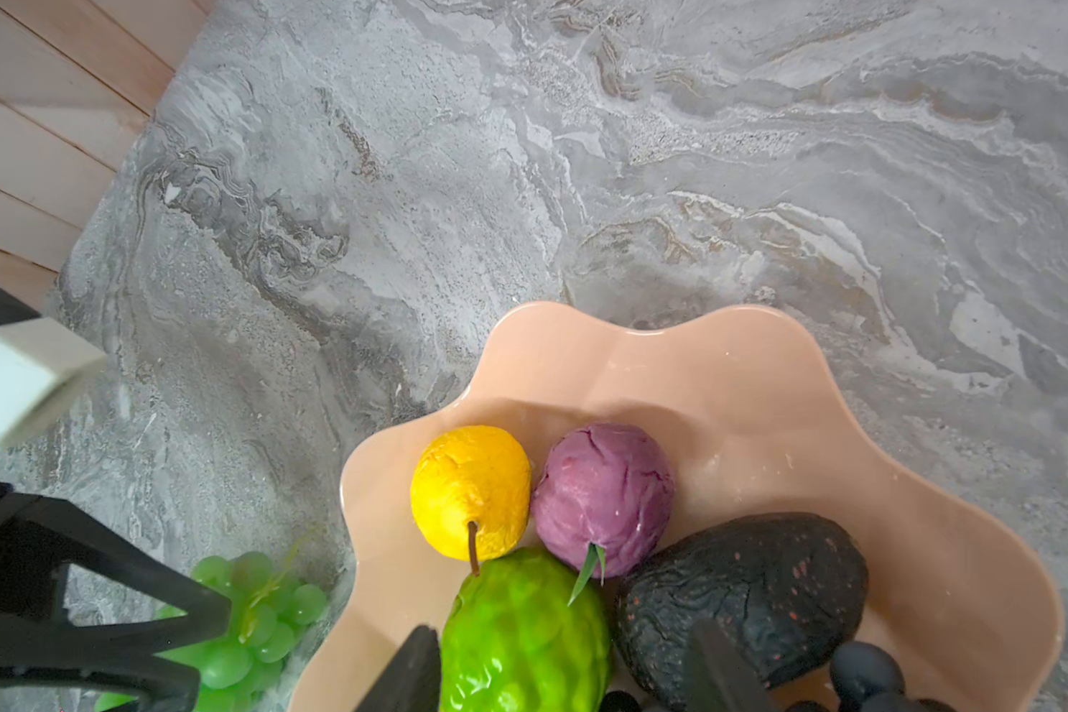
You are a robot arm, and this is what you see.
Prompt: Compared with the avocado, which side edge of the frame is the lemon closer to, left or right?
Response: Left

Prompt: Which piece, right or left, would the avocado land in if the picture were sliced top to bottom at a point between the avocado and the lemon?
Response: Right

